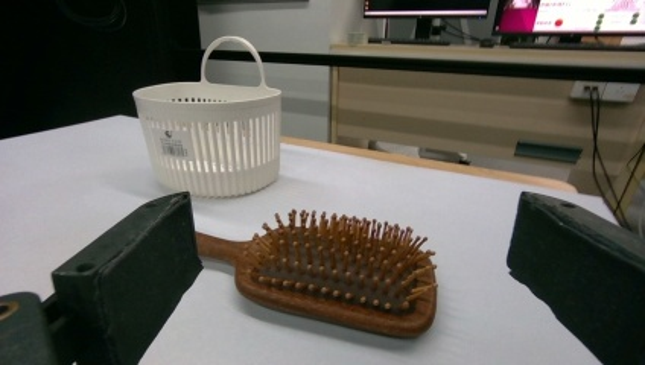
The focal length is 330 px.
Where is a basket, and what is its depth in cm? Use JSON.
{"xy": [209, 122], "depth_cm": 30.8}
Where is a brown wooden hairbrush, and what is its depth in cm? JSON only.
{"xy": [339, 269], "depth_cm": 20.1}
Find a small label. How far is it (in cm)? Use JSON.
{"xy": [175, 143], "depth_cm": 32.2}
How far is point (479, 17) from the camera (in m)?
1.500
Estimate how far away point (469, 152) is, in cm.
140.4
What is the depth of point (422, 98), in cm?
139.0
